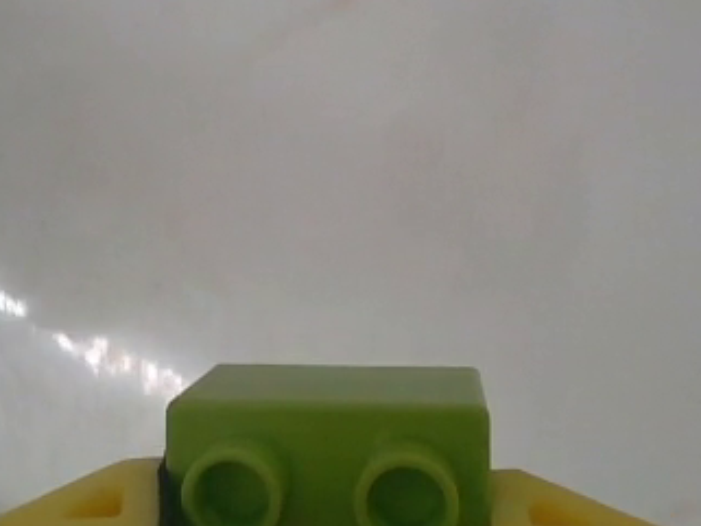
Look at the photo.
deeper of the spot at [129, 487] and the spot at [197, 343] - The spot at [197, 343].
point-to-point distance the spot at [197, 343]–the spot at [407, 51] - 10.2 cm.
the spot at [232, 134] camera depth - 23.0 cm.
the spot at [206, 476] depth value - 8.1 cm.
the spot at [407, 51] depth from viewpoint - 21.7 cm.
